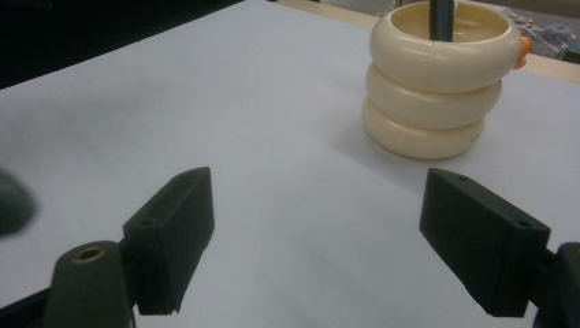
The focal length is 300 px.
<question>Which of the surface at (127, 260) and the surface at (294, 34) is at the greater distance from the camera?</question>
<answer>surface at (294, 34)</answer>
<question>Quick one: how much further out is the surface at (304, 29) than the surface at (323, 108)? Report lengths in m. Digits only.</question>
<answer>0.145</answer>
<question>Find the depth of the surface at (560, 157). Report lengths in m. Digits only.</question>
<answer>0.250</answer>
